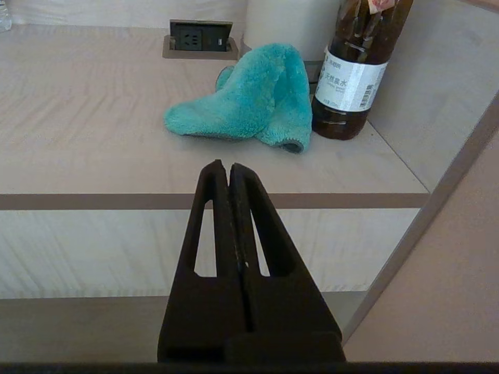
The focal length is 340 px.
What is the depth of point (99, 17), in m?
0.683
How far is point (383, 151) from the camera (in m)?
0.379
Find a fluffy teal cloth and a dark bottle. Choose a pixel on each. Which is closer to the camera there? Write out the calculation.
Fluffy teal cloth: at (257, 108), depth ≈ 35.2 cm
Dark bottle: at (372, 18), depth ≈ 30.1 cm
Comparison: 30.1 < 35.2
Closer to the camera: dark bottle
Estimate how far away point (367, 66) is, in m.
0.328
